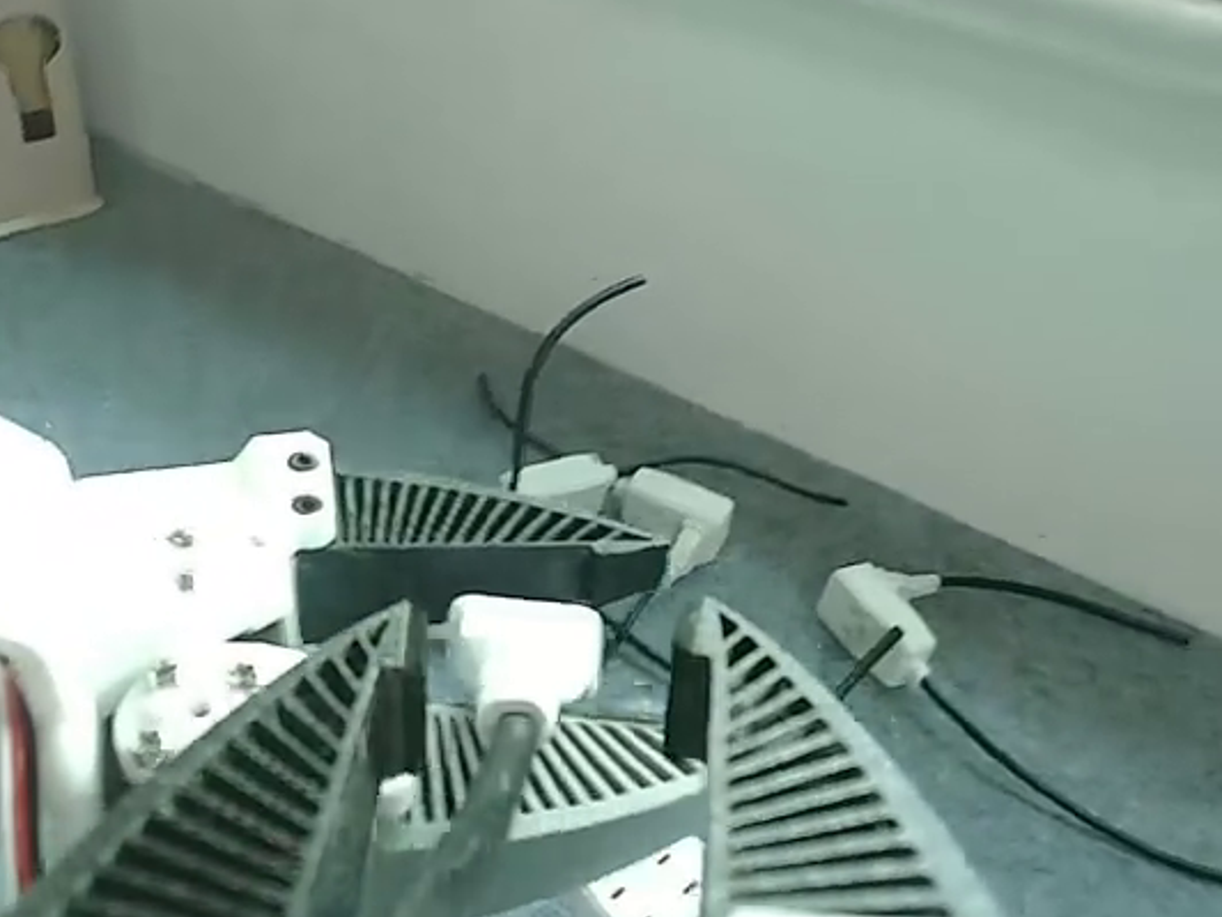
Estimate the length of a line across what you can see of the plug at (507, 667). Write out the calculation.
Physical size ≈ 2.4 cm
Edges: (449, 661), (597, 678)
Size in pixels = √((597 − 449)² + (678 − 661)²) = 149 px
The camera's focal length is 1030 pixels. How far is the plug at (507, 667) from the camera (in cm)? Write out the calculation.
Depth = focal length × physical size / size in pixels = 1030 × 2.4 / 149 = 16.6 cm
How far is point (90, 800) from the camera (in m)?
0.13
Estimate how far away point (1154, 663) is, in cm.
47.6
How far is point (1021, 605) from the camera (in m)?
0.49
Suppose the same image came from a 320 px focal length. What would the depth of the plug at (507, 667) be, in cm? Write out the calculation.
Depth = focal length × physical size / size in pixels = 320 × 2.4 / 149 = 5.2 cm
